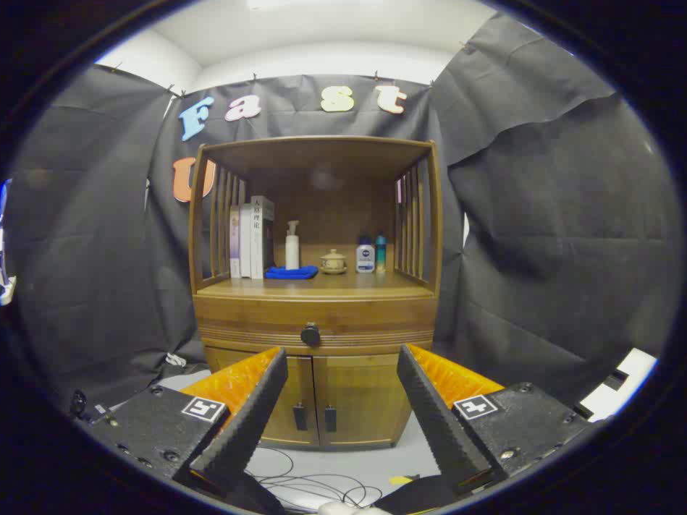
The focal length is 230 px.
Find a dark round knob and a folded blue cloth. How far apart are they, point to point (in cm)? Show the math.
Dark round knob: pixel (310, 334), depth ~ 44.3 cm
Folded blue cloth: pixel (292, 274), depth ~ 66.8 cm
Offset across the image ~ 14.8 cm
Depth offset = 66.8 - 44.3 = 22.5 cm
Straight-line distance = sqrt(offset across the image**2 + depth offset**2) = sqrt(14.8**2 + 22.5**2) = 26.9 cm
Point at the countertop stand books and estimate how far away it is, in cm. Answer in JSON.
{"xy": [251, 239], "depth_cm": 63.9}
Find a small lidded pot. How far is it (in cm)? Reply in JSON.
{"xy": [333, 262], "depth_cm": 74.1}
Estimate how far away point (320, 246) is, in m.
0.809
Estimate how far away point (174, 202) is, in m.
0.982
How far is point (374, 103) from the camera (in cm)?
107.3
